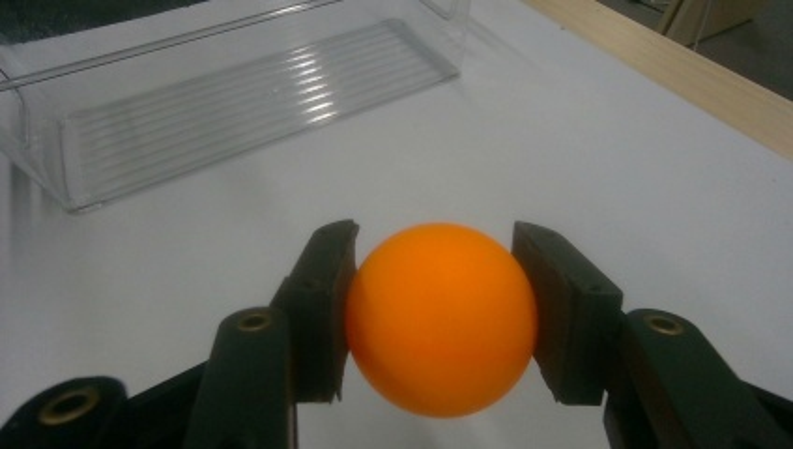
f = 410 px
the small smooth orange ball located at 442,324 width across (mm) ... 37
